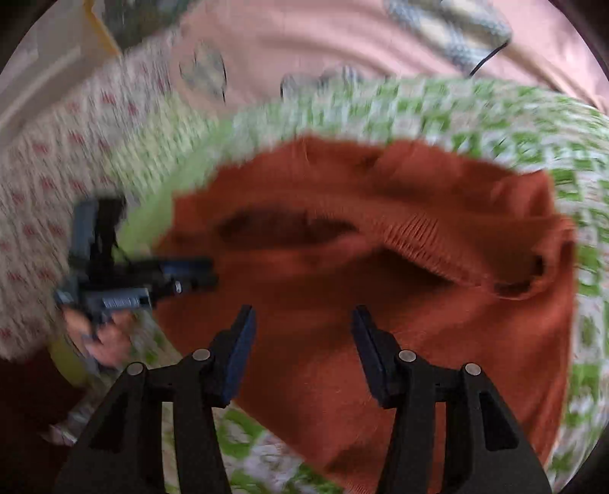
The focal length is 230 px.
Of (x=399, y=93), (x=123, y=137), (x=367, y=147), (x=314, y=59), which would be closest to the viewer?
(x=367, y=147)

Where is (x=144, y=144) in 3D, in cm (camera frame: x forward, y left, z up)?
(53.6, 48.0, 32.4)

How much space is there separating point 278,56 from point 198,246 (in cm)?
41.4

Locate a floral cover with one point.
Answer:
(50, 178)

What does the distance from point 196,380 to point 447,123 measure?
0.336 meters

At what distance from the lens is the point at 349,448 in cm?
9.3

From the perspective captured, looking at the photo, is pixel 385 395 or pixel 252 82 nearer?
pixel 385 395

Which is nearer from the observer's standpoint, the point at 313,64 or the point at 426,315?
the point at 426,315

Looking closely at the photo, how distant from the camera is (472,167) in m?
0.175

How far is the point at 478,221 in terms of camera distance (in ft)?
0.465

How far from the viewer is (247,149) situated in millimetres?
419

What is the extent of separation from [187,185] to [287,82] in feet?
1.062

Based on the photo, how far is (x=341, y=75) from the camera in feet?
1.163

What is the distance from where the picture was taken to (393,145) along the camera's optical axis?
218 millimetres

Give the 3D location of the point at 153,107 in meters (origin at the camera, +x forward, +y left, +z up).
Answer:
(0.543, 0.487, 0.469)

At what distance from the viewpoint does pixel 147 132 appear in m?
0.535

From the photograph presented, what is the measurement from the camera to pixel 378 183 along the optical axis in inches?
8.60

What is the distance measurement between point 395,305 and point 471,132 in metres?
0.228
